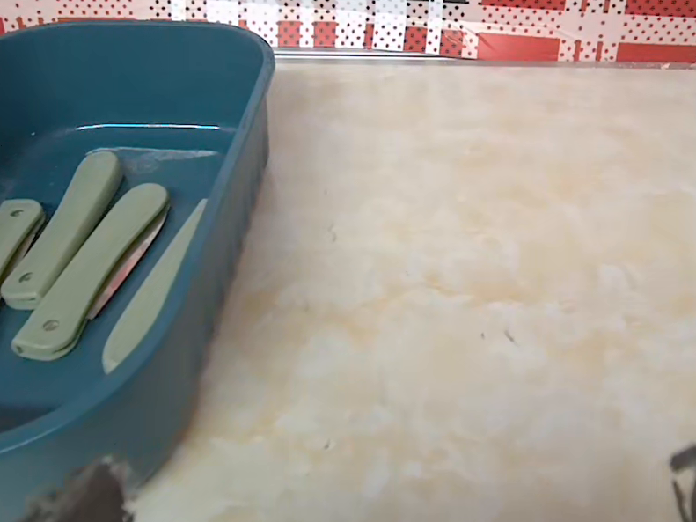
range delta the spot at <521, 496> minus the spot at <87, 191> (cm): -11
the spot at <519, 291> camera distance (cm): 28
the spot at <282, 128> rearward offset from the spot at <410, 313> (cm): 11
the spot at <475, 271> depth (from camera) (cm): 29
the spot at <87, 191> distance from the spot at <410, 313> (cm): 18
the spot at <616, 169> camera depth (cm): 34
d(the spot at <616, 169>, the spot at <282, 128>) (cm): 21
